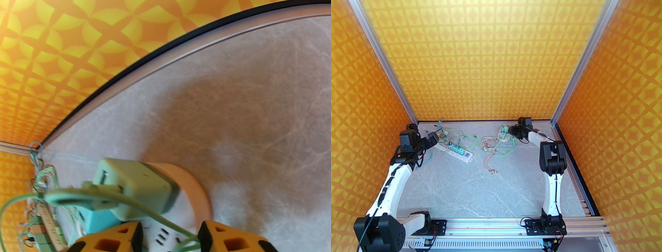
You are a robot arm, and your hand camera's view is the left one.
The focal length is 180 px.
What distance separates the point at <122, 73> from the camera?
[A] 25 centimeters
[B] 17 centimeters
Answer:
A
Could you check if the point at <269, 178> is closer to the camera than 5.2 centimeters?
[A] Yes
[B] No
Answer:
B
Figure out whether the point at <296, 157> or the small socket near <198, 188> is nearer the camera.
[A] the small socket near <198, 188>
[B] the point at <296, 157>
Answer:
B
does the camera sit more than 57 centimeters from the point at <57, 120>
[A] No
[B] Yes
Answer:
A
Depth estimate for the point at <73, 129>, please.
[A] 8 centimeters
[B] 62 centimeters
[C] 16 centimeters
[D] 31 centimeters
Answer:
D
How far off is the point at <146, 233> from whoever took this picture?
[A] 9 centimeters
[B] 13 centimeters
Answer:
B
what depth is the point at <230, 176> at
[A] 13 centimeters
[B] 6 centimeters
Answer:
A
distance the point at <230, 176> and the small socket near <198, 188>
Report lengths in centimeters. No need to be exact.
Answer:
3 centimeters
